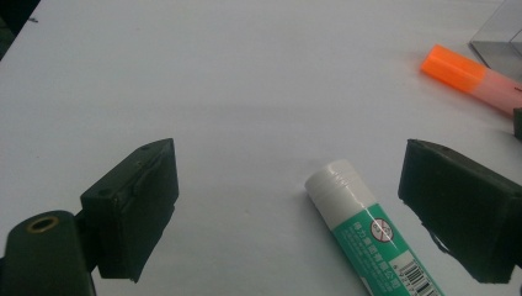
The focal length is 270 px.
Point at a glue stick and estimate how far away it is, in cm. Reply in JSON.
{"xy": [368, 231], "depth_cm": 11.3}
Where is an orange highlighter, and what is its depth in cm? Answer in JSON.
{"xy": [474, 77], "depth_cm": 19.3}
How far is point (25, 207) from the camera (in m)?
0.128
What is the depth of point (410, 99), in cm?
19.5
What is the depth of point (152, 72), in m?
0.185
